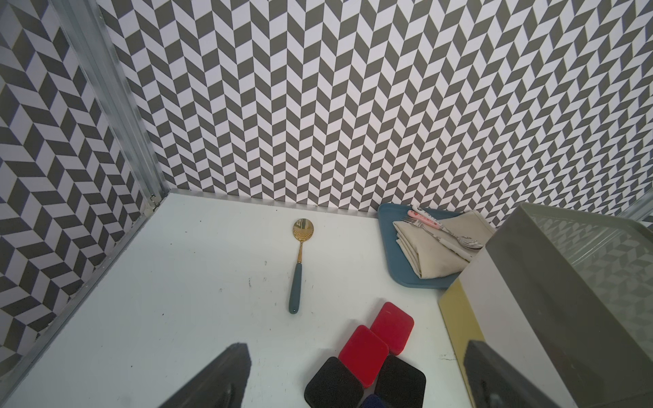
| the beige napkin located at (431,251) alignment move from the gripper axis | right by 17.9cm; down by 18.0cm |
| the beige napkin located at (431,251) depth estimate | 46.5cm |
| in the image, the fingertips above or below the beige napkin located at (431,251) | below |
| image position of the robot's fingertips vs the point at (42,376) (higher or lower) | higher |
